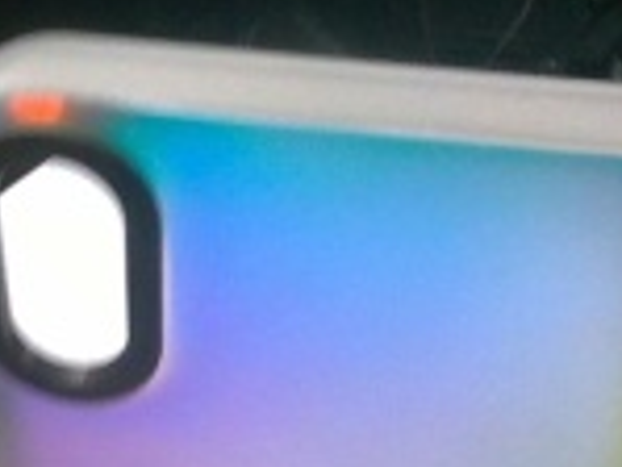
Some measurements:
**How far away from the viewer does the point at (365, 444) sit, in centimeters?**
Estimated at 8.1 cm.

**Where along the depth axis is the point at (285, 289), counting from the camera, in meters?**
That's 0.071 m.

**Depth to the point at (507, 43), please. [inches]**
The point at (507, 43) sits about 63.6 in away.

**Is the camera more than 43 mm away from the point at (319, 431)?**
yes

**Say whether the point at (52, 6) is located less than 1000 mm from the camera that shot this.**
no

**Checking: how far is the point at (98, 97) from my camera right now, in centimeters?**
About 6.3 cm from the camera.

